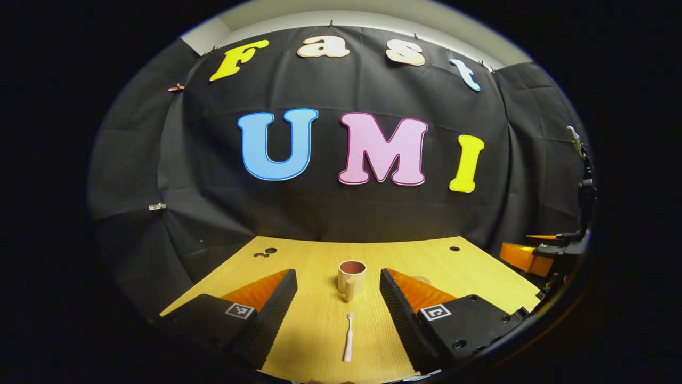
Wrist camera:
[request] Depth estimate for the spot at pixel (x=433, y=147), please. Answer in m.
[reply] Depth: 0.600 m.
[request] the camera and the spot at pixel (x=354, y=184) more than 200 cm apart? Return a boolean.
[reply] False
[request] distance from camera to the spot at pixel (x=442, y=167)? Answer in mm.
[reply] The depth is 627 mm.
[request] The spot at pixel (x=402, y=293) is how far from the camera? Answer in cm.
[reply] 10.2 cm, roughly.
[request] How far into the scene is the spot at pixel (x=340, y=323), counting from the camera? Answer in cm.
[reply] 30.2 cm, roughly.
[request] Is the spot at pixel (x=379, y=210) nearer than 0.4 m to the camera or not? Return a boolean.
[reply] False
